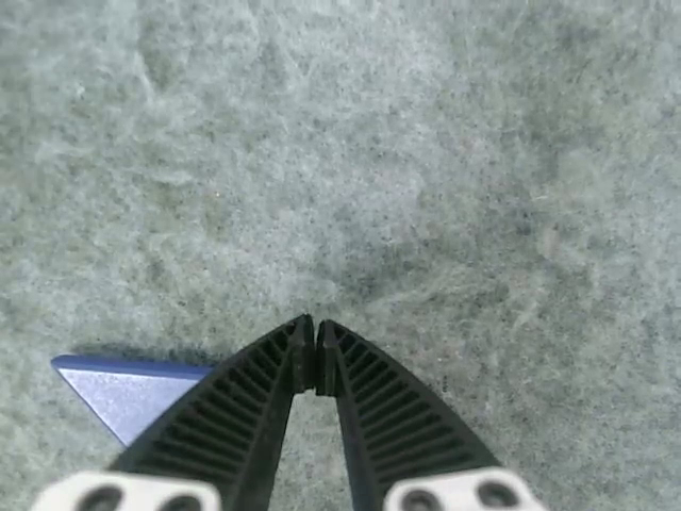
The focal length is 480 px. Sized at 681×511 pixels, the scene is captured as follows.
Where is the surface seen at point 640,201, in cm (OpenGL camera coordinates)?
(9.4, 1.8, -15.6)

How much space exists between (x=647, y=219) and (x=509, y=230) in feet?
0.15

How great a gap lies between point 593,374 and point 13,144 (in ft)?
0.61

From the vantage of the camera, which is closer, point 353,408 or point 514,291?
point 353,408

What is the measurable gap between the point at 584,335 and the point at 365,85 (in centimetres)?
10.6

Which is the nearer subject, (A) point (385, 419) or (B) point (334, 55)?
(A) point (385, 419)

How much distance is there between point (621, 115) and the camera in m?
0.15

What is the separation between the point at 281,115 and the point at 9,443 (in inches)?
4.79

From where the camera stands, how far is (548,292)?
0.15 metres

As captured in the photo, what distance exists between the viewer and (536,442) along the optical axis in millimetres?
155

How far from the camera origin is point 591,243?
0.15 m

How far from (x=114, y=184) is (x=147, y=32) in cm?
4.4

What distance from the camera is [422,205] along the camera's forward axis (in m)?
0.15

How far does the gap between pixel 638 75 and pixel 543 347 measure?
93mm

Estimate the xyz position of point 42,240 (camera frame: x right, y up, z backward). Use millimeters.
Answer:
(-87, 4, -135)

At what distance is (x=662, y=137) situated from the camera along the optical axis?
0.514ft

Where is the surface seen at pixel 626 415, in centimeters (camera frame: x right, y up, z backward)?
(9.1, -5.3, -15.9)

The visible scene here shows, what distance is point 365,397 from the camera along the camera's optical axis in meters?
0.10

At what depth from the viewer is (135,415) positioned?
0.13 m

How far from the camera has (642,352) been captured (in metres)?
0.16

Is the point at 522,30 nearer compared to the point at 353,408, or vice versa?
the point at 353,408
